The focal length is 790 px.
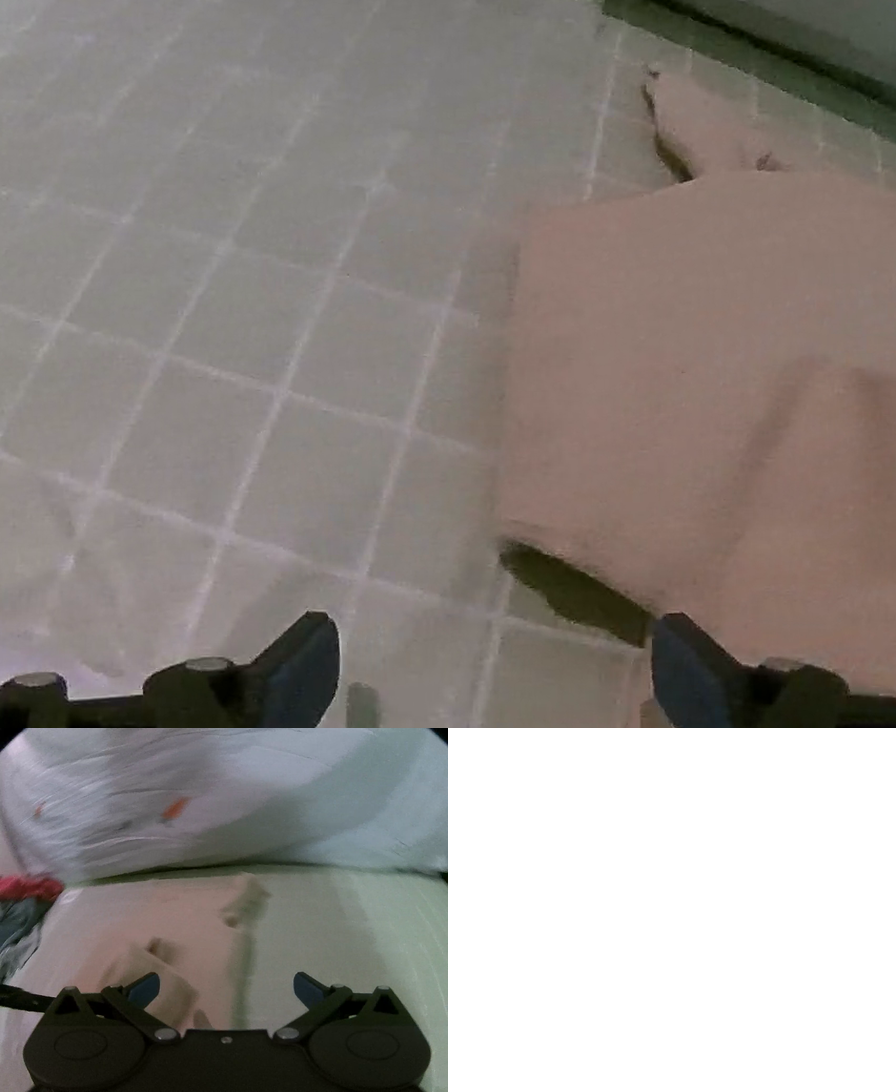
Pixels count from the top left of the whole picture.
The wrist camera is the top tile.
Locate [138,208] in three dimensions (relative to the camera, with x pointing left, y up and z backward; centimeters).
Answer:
(10.6, 5.4, -25.2)

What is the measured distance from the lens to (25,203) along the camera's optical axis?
9.69 inches

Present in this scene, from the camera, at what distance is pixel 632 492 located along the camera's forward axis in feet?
0.700

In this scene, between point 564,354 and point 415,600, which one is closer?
point 415,600

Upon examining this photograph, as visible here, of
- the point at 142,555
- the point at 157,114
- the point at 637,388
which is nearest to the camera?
the point at 142,555

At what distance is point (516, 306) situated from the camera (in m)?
0.252

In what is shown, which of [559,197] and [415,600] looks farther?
[559,197]

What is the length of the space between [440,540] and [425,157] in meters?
0.149

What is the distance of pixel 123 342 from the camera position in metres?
0.223

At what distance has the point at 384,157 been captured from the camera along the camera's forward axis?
0.934ft

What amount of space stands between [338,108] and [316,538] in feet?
0.572

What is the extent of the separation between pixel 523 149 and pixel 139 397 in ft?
0.570

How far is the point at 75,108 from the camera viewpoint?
0.902 feet

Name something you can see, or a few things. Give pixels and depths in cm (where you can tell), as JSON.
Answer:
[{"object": "pink cloth", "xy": [761, 397]}, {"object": "green checked sheet", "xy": [204, 269], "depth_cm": 24.2}]

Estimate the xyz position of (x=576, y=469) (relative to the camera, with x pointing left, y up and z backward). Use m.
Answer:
(-0.036, -0.030, -0.217)

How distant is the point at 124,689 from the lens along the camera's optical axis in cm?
17.0

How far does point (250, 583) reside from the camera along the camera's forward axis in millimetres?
191

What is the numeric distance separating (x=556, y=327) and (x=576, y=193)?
2.84 inches
